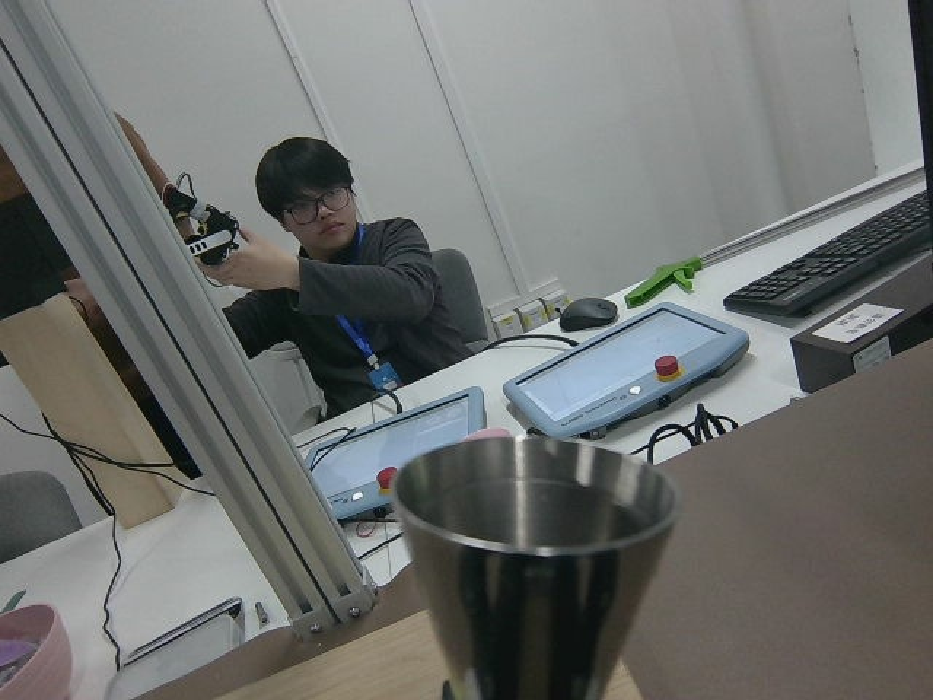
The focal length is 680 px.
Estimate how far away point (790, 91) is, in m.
2.01
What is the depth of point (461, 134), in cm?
229.1
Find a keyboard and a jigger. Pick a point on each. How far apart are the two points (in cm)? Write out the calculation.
Keyboard: at (892, 234), depth ≈ 96.2 cm
Jigger: at (535, 535), depth ≈ 18.4 cm
Gap across the image ≈ 62.7 cm
Depth gap = 96.2 - 18.4 = 77.8 cm
Distance = √(gap across the image² + depth gap²) = √(62.7² + 77.8²) = 99.9 cm
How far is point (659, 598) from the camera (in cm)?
45.0
